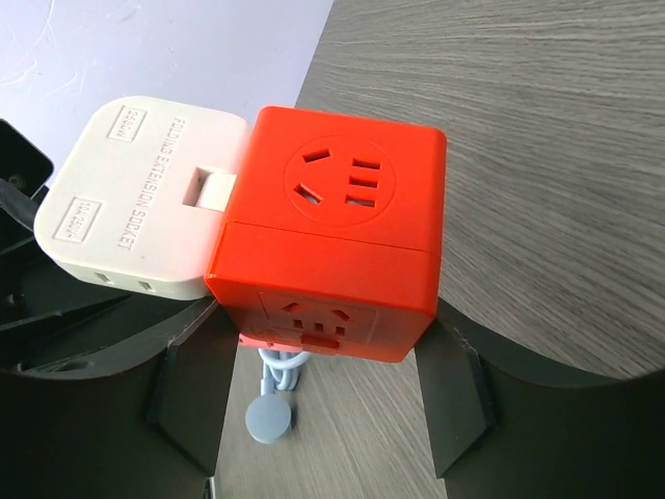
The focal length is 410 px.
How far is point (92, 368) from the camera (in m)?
0.07
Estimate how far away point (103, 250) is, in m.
0.11
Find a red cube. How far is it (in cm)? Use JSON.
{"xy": [333, 234], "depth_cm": 10.3}
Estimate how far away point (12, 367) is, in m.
0.14
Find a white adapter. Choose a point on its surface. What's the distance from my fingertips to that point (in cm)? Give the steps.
Where the fingertips would meet: pixel (326, 298), depth ≈ 14.9 cm
White adapter: pixel (140, 199), depth ≈ 12.1 cm
Forward = object depth − fingertip depth = 12.1 − 14.9 = -2.8 cm
Right of the fingertips ≈ -5.5 cm
Down from the fingertips ≈ -3.3 cm
Total distance = √(forward² + right² + down²) = √((-2.8)² + (-5.5)² + (-3.3)²) = 7.0 cm
